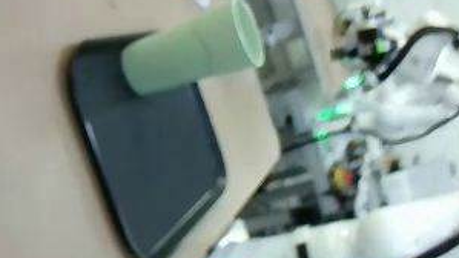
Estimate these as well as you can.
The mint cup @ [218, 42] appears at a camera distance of 62.7 cm.
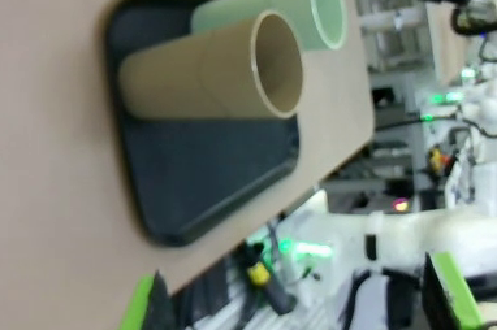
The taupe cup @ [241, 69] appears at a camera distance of 34.8 cm.
